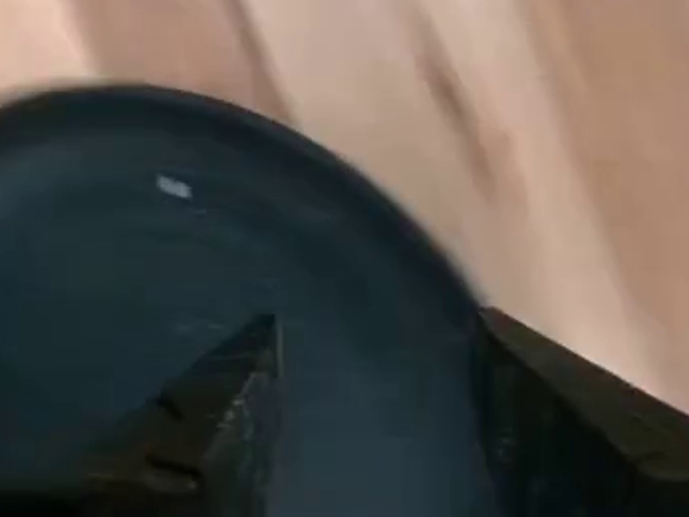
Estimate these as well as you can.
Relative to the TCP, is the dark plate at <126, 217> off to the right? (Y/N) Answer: N.
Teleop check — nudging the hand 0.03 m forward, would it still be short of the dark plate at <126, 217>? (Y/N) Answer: Y.
